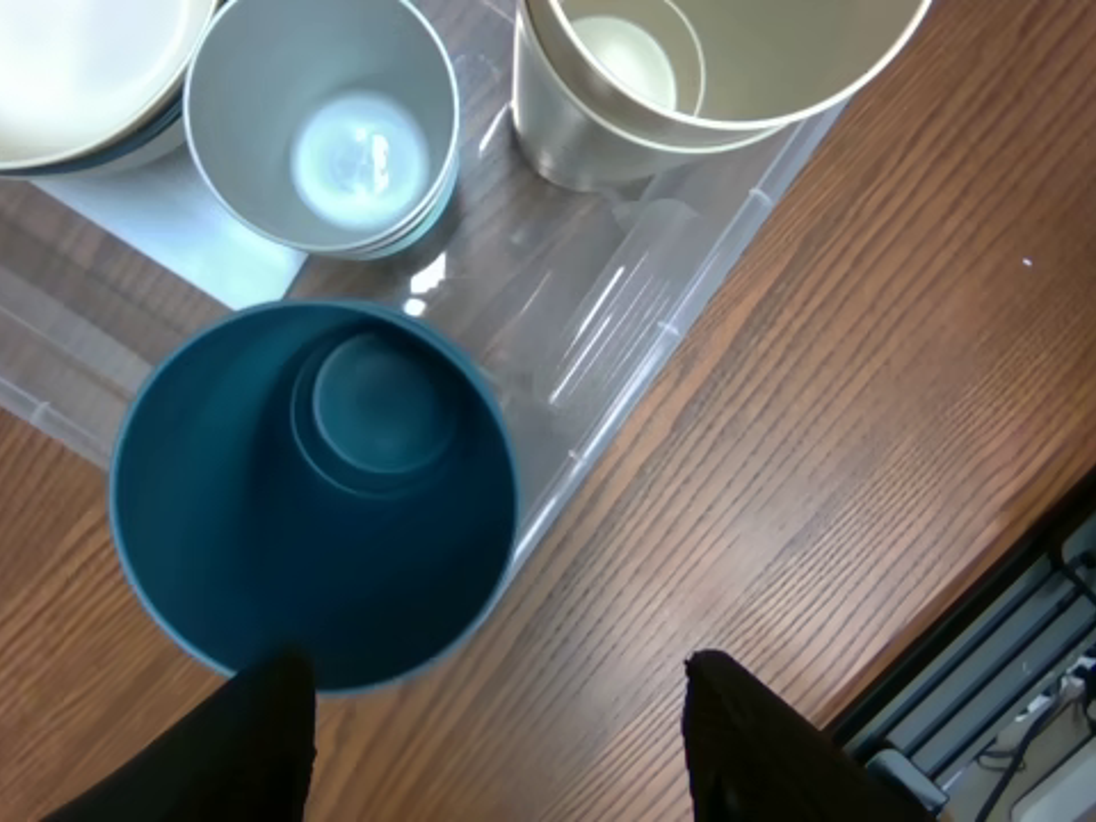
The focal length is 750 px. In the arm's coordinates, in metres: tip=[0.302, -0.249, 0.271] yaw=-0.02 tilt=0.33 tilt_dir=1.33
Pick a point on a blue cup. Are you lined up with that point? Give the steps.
Blue cup: pixel (316, 498)
Where the gripper would land: (463, 405)
Gap right in the image ≈ -0.058 m
Gap up in the image ≈ -0.024 m
Image right, in the arm's axes = (cos(yaw), sin(yaw)) = (cos(-0.02), sin(-0.02)) = (1.000, -0.020)
Image up, in the arm's axes = (-sin(yaw), cos(yaw)) = (0.020, 1.000)
Move = gap right × image right + gap up × image up = -0.058 × (1.000, -0.020) + (-0.024) × (0.020, 1.000) = (-0.058, -0.023) m
Target = tip + move = (0.302, -0.249) + (-0.058, -0.023) = (0.244, -0.272) m
Distance to move = √((-0.058)² + (-0.023)²) = 0.062 m
Lined up (within 0.02 m)? 0.062 ≥ 0.02, so no
